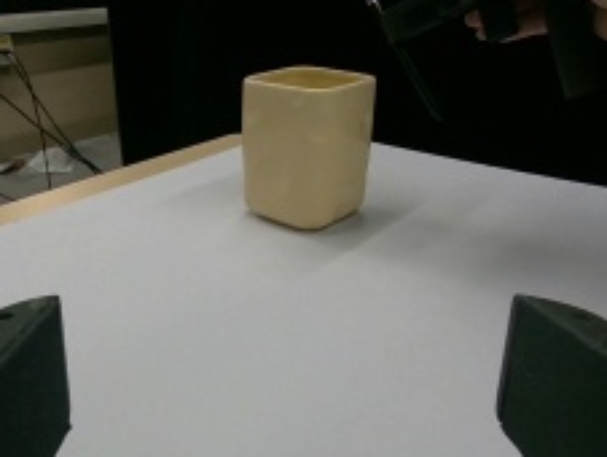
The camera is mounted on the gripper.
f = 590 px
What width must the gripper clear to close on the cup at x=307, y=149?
3.9 in
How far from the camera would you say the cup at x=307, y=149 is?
17.1 in
